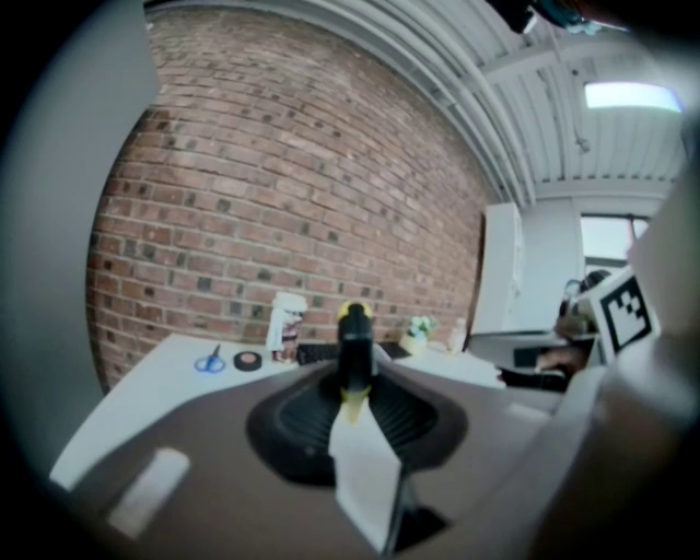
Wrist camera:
Check whether the spot at (369, 144) lies at a greater depth than the spot at (241, 223). Yes or no?
Yes.
Check whether the spot at (453, 286) lies at a greater depth than the spot at (360, 226). Yes or no?
Yes.
Check whether the spot at (427, 348) lies at a greater depth than the spot at (494, 225). Yes or no?
No.
From the camera, how far is the spot at (381, 240)?
66.7 cm.
How long would a straight line from the spot at (360, 226) to the spot at (241, 223) be?
40.9 cm.
need distance the spot at (369, 144) to the spot at (494, 225)
124.8 cm.
